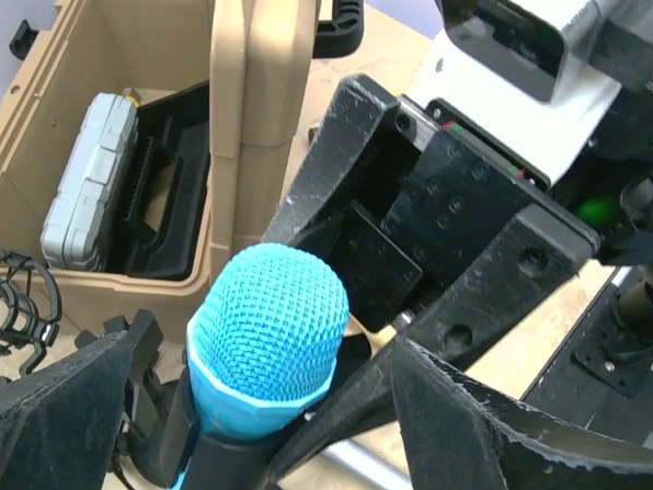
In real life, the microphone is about seven centimetres long.
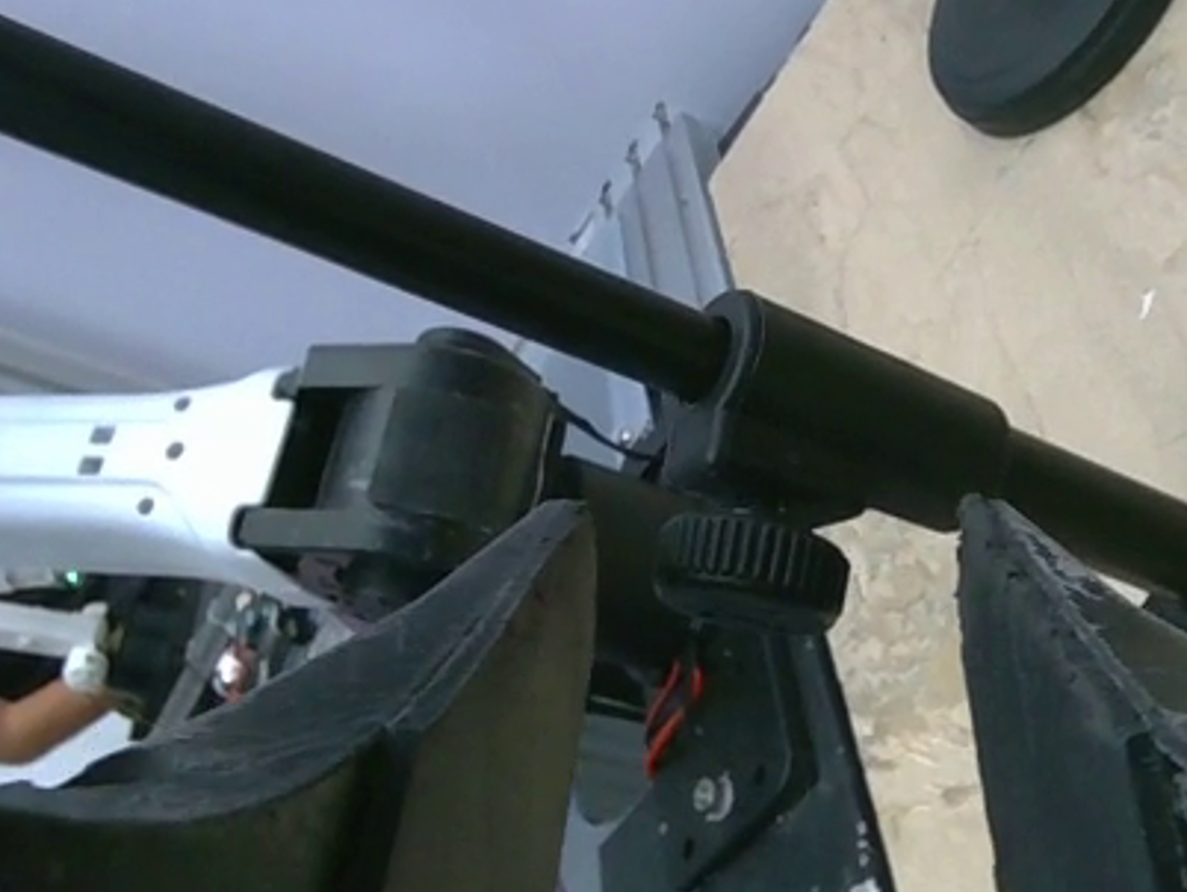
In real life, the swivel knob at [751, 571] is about two centimetres long.
